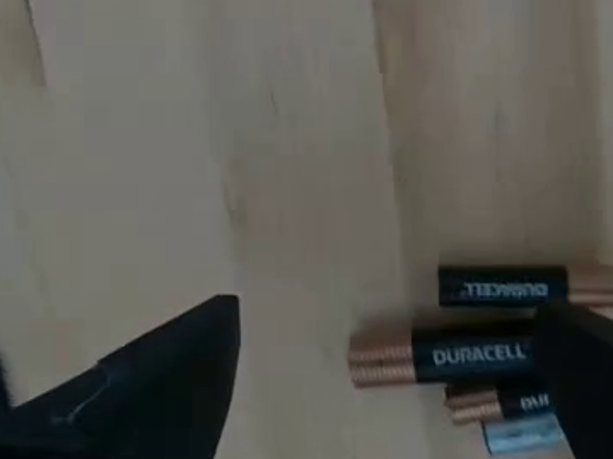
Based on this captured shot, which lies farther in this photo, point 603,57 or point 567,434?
point 603,57

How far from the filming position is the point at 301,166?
5.64 inches

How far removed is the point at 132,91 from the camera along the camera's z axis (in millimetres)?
150

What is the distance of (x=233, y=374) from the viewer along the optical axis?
0.332 feet

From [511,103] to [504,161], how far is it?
14 mm

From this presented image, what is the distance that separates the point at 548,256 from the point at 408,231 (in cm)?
3.5

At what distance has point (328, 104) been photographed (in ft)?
0.453

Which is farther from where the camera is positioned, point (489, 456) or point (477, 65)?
point (489, 456)

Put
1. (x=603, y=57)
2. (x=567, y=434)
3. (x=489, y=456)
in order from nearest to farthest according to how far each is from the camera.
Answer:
(x=567, y=434), (x=603, y=57), (x=489, y=456)

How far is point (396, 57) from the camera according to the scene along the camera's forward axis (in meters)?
0.132

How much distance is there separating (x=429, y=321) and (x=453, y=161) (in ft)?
0.138

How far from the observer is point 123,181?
0.513ft

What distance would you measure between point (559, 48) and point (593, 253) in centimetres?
4.9

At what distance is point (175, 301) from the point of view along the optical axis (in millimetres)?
161

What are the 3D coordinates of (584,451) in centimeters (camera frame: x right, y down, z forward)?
(4.5, 3.6, 8.8)

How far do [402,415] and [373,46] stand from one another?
0.097 meters

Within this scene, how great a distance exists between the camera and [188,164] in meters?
0.150

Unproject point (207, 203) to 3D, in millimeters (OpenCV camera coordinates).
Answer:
(-27, -7, 152)

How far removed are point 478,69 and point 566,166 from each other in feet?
0.101

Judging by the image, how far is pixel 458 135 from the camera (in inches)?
5.20

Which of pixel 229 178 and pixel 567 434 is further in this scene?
pixel 229 178

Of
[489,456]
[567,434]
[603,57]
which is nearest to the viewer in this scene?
[567,434]

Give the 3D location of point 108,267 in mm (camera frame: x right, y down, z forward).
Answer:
(-57, 11, 163)
